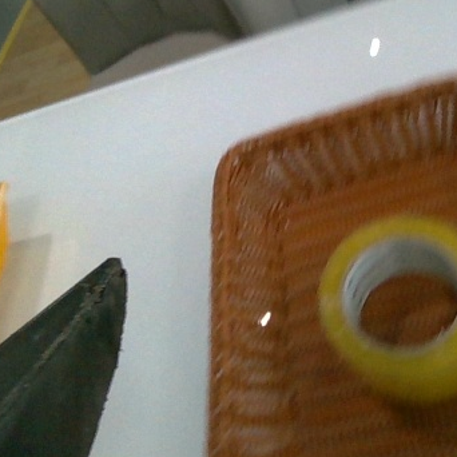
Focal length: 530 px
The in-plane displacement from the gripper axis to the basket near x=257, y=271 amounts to 30 mm left and 224 mm down.
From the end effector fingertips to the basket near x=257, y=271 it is 334 mm.
